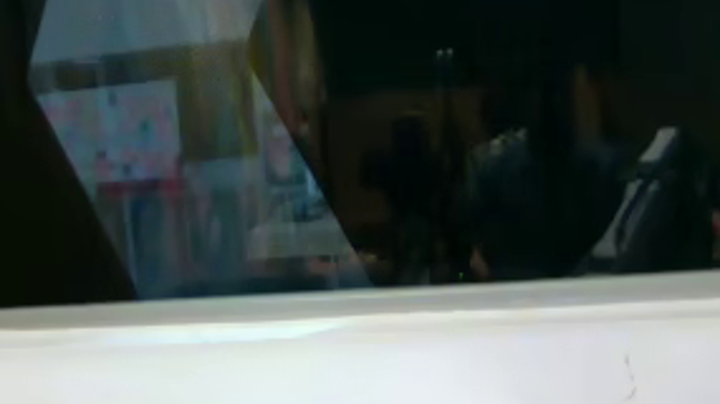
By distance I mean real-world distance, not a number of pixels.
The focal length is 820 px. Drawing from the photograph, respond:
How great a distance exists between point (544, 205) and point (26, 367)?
46.2 centimetres

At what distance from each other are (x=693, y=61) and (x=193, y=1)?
40.1 centimetres

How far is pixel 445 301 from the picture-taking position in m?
0.687

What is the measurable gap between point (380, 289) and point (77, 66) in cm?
32.8

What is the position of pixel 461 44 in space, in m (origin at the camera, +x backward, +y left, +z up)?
(-0.687, -0.078, 0.127)

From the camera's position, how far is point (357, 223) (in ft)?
2.314

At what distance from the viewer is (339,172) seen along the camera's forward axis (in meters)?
0.702

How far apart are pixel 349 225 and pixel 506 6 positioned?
0.709ft

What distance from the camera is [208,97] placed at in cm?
69.9

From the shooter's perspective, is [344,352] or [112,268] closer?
[344,352]

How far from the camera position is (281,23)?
0.691 m

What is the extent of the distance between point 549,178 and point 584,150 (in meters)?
0.034

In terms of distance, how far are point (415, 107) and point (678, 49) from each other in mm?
203

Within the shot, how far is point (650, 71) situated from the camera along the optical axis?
0.684 meters

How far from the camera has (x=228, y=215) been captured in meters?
0.709

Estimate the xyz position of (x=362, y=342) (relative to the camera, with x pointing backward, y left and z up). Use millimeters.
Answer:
(-672, 0, -114)

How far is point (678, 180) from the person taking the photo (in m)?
0.692

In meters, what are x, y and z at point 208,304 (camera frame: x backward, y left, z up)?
(-0.705, 0.134, -0.089)

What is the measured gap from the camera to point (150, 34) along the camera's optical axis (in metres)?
0.696
